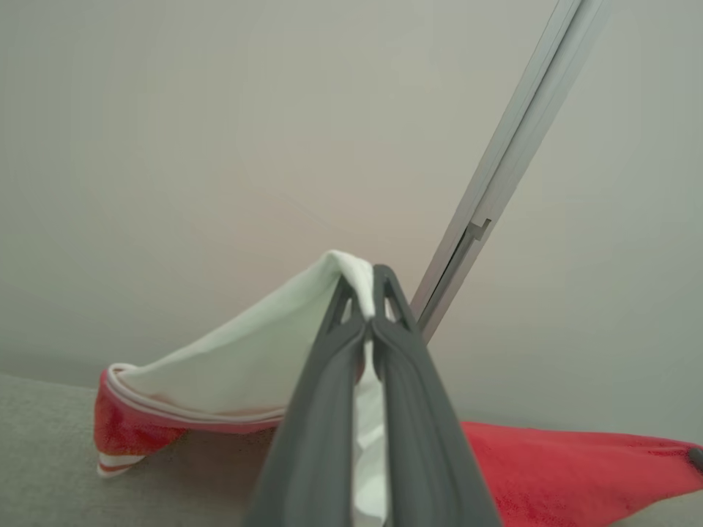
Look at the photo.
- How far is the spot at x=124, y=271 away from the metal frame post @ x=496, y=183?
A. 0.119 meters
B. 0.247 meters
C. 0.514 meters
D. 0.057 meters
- C
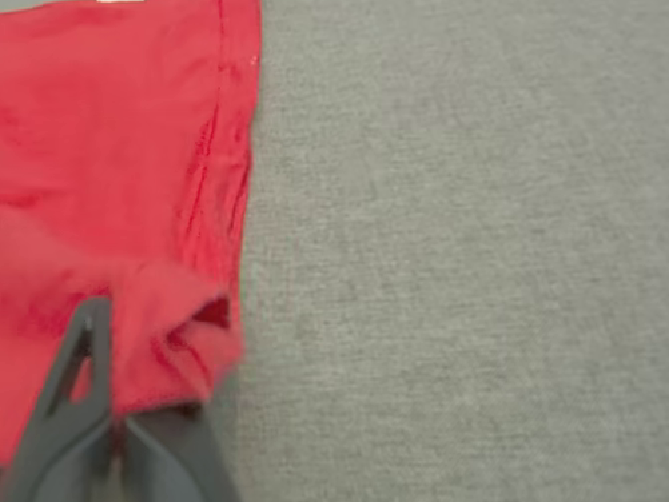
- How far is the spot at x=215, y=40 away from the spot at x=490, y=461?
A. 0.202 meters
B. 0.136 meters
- A
